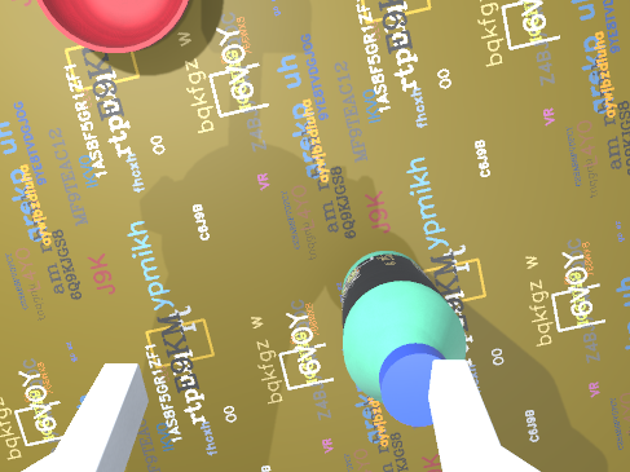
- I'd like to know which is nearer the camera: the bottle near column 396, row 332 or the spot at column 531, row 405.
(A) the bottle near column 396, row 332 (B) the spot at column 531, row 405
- (A)
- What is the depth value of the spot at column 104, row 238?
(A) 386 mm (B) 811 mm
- (A)
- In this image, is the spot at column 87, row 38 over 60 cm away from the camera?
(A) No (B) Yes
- (A)
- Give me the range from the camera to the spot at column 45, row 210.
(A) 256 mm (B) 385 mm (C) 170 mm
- (B)
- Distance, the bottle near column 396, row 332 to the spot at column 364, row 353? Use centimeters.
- 1.9 cm
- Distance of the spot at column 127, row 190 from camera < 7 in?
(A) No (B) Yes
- (A)
